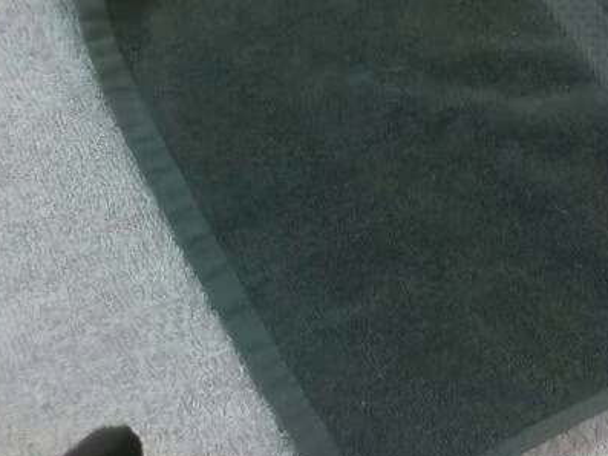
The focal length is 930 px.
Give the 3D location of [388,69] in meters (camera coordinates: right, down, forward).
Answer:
(0.036, -0.068, 0.397)

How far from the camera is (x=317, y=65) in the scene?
393 mm

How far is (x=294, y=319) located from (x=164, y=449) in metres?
0.065

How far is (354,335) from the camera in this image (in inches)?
13.75

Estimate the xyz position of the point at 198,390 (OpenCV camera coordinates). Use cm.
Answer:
(-3.7, 5.8, 33.7)

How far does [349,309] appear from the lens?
0.353m

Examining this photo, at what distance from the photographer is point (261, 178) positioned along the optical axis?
1.215 feet

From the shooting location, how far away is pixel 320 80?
391 mm

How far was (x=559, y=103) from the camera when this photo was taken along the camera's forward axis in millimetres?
400

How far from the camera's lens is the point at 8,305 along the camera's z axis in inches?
13.50

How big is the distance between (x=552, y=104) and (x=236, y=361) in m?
0.177

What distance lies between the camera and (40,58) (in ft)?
1.252

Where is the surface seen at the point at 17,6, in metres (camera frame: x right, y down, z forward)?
(-0.114, -0.089, 0.390)

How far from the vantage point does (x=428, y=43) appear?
40.4 cm

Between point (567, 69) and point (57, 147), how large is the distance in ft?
0.714

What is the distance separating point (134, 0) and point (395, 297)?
0.539ft

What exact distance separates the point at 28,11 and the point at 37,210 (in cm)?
8.7

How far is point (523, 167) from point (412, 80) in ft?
0.197
